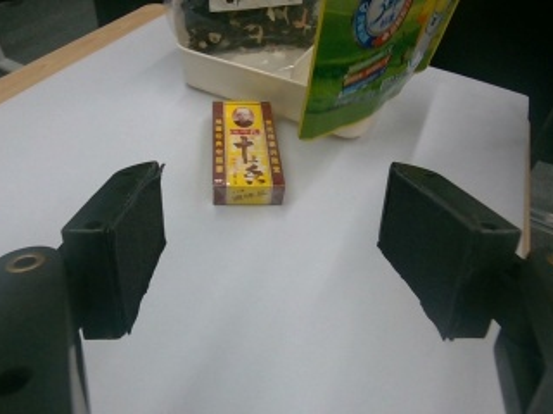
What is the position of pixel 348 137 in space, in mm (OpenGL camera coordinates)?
(72, 71, -385)

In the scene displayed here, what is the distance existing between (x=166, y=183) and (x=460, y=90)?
385 millimetres

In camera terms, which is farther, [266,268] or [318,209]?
[318,209]

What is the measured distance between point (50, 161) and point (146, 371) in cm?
21.6

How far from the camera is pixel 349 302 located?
0.878 feet

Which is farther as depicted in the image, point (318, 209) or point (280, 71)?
point (280, 71)

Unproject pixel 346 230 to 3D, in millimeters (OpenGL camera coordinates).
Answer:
(57, -19, -312)

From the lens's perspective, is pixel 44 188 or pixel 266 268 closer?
pixel 266 268

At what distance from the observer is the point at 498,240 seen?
0.242 ft

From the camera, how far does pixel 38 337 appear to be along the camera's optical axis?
53 mm

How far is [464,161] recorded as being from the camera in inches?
15.39

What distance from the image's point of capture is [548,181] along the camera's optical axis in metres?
1.490

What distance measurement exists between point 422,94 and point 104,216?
0.469m

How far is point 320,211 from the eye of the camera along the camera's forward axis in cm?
32.3

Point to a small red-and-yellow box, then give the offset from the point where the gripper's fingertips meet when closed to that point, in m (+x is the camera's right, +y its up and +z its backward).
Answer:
(247, 152), offset (-0.022, 0.043, -0.219)

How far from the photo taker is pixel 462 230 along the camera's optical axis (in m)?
0.077

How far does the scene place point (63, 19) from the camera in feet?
6.326
